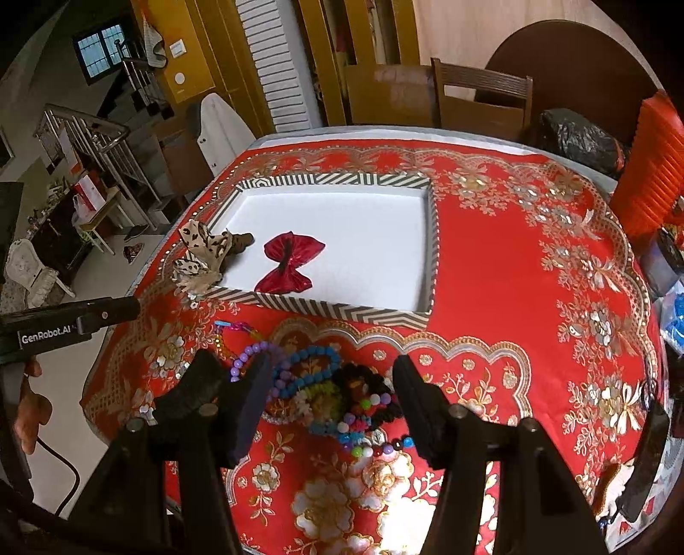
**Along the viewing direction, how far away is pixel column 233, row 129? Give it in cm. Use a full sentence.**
Looking through the camera, pixel column 233, row 129 is about 84.2 cm away.

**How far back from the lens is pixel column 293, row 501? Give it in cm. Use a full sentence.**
The estimated depth of pixel column 293, row 501 from the camera is 17.5 cm.

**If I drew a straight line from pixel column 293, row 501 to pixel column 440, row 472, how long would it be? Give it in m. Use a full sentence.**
From pixel column 293, row 501 to pixel column 440, row 472 it is 0.131 m.

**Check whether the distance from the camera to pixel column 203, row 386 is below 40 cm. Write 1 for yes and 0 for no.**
1

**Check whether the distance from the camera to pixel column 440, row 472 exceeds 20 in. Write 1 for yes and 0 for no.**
0

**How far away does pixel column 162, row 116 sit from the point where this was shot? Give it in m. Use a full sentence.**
Pixel column 162, row 116 lies at roughly 2.233 m from the camera.

